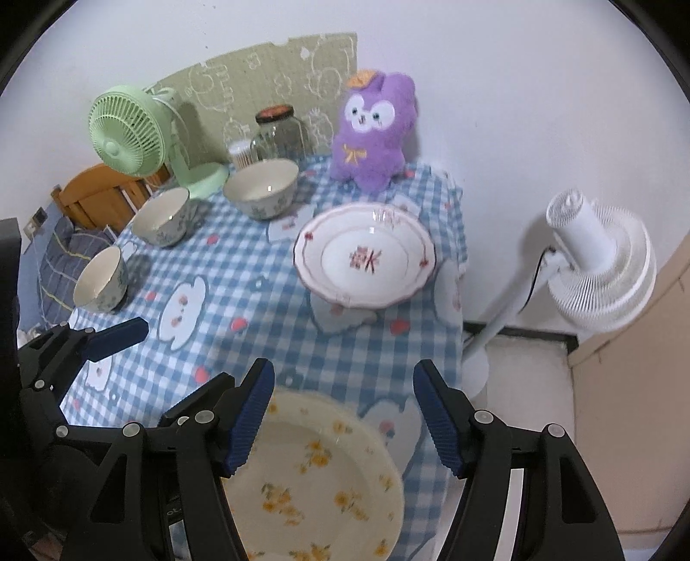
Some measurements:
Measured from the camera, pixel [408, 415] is 242 mm away.
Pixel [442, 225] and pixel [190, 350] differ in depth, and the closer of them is pixel [190, 350].
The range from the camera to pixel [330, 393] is 260 mm.
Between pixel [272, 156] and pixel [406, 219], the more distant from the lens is pixel [272, 156].
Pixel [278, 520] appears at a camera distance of 180 mm.
